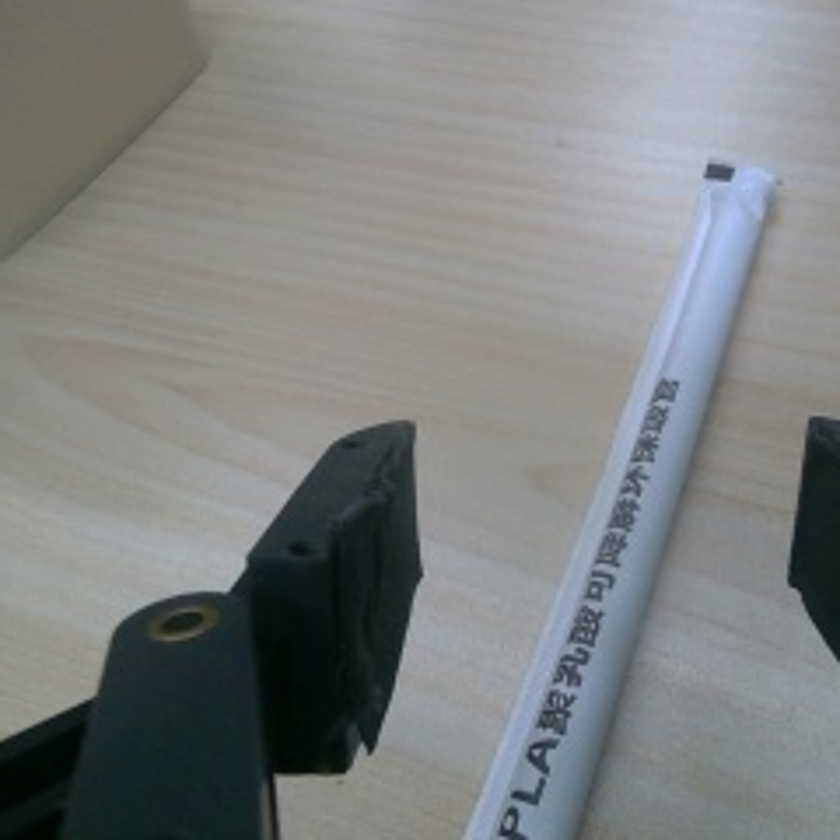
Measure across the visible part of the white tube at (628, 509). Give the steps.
Physical span ≈ 1.8 cm
Endpoints: (595, 497), (671, 525)
Apparent span = √((671 - 595)² + (525 - 497)²) = 81 px
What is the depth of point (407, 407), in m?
0.19
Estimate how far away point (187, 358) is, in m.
0.20
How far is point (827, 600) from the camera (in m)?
0.09
